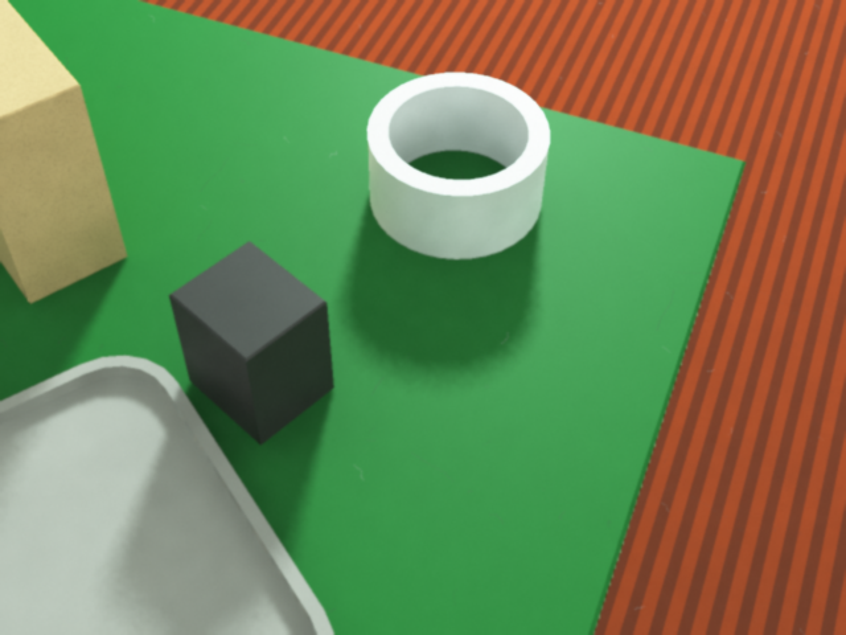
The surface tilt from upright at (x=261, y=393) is 0°.
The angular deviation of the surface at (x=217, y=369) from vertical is 0°.
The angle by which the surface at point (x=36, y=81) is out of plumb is 90°.
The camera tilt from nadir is 39°.
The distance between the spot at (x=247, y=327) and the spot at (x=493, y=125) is 8.7 inches.
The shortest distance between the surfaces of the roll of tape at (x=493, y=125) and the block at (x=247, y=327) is 3.6 inches.
